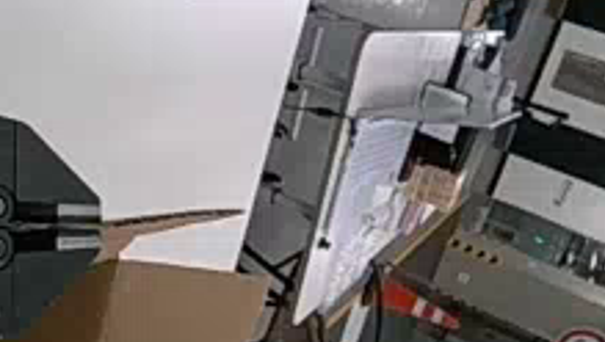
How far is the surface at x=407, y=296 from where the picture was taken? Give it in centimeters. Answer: 484.0 cm
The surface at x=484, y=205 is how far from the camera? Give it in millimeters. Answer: 9982 mm
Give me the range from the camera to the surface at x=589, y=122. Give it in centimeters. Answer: 910.3 cm
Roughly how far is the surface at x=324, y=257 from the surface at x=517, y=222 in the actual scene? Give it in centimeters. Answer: 925.5 cm
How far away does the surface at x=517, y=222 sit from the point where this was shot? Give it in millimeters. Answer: 9711 mm
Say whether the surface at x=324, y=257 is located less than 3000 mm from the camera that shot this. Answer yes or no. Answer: yes
